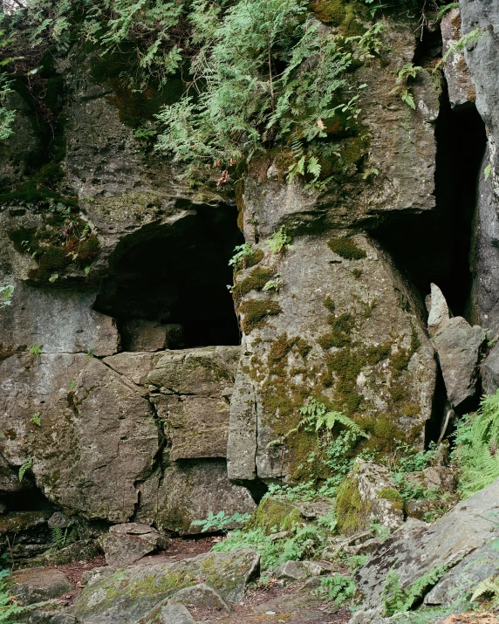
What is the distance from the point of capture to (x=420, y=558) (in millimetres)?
4148

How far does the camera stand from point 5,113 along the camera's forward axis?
34.2 ft

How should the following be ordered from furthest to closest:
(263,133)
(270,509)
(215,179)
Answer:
(215,179) > (263,133) > (270,509)

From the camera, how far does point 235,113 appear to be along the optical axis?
8477mm

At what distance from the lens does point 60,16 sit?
10.7m

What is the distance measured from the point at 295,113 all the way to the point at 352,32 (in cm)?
127

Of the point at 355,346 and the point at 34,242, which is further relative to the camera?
the point at 34,242

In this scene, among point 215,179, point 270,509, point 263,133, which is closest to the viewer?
point 270,509

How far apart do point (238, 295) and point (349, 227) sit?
1700mm

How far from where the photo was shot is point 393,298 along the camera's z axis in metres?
7.83

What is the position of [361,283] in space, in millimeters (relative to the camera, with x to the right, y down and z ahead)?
(1401, -360, 7891)

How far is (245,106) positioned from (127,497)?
19.7 feet

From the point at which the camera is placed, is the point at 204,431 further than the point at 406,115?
Yes

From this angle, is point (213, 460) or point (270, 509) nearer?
point (270, 509)

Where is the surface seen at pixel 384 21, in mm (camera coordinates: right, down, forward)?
(1748, -3768, 8188)

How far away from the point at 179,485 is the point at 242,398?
2.51 metres

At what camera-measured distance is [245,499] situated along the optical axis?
9398 millimetres

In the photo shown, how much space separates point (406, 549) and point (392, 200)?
4.65 m

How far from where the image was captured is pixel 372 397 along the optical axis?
7.57m

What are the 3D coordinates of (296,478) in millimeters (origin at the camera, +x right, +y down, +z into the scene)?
(554, 1977, 7488)

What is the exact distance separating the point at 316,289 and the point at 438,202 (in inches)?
74.0

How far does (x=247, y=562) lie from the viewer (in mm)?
5668

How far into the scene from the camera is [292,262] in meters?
8.13
